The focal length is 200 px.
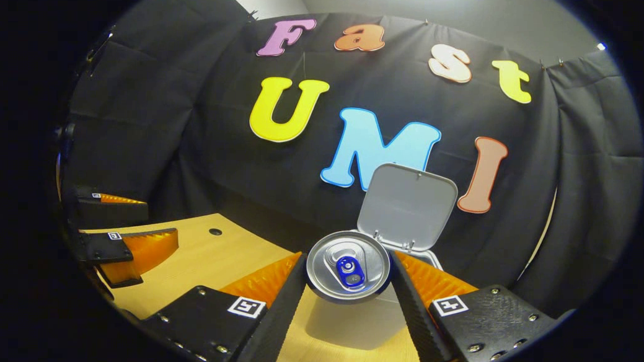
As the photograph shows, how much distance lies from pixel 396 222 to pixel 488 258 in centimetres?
51.7

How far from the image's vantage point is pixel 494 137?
1.480 feet

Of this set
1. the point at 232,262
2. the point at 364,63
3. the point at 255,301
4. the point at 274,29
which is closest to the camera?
the point at 255,301

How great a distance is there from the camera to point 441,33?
488 millimetres

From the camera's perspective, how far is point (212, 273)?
0.431m

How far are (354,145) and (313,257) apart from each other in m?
0.502

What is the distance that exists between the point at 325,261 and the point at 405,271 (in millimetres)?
57

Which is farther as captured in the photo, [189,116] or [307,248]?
[189,116]

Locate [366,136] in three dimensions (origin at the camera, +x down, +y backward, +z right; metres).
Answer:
(-0.156, -0.577, 0.133)

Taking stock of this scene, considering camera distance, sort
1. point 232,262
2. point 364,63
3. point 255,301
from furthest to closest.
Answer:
point 364,63, point 232,262, point 255,301

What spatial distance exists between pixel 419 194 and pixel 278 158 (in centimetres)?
48.7

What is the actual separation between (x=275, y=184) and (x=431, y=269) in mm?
629

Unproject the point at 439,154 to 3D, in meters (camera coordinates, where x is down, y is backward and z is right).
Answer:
(-0.091, -0.518, 0.356)

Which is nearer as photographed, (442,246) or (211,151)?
(442,246)

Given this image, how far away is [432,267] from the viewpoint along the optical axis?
0.106 metres

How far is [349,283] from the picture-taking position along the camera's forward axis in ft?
0.390

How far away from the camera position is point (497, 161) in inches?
17.86

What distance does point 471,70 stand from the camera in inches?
18.19

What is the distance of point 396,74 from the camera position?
55.1 cm

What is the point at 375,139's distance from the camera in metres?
0.568

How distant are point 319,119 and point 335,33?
491mm

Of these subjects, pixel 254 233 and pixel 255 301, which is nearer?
pixel 255 301

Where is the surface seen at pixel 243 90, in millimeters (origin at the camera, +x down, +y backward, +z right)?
(-421, -704, -344)
